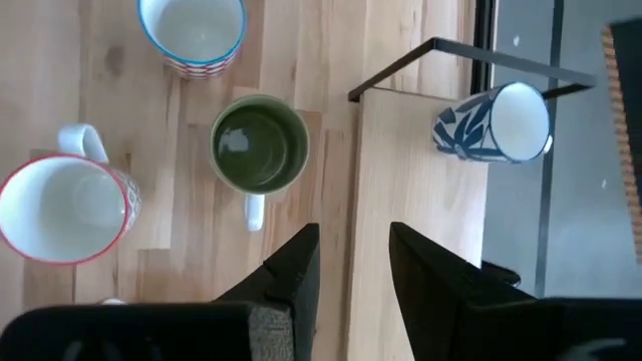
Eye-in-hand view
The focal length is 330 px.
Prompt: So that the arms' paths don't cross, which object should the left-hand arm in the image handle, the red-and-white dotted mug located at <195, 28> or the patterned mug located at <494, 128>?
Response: the red-and-white dotted mug

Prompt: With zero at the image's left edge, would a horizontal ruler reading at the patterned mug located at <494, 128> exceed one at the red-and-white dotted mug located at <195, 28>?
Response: yes

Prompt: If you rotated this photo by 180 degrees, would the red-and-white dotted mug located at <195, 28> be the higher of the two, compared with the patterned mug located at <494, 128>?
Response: no

